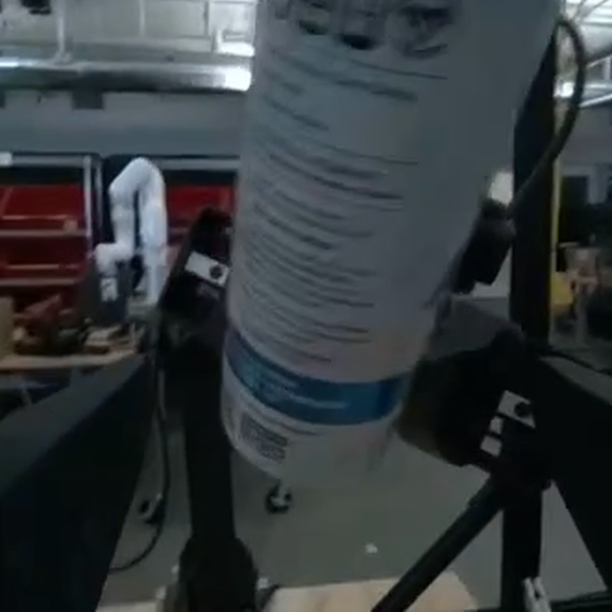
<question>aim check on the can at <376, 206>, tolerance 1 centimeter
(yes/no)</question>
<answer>no</answer>
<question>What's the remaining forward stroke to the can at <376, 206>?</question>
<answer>About 2.8 centimeters.</answer>
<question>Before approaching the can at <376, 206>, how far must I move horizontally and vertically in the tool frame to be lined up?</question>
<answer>Right: 0.5 centimeters / up: 2.8 centimeters.</answer>
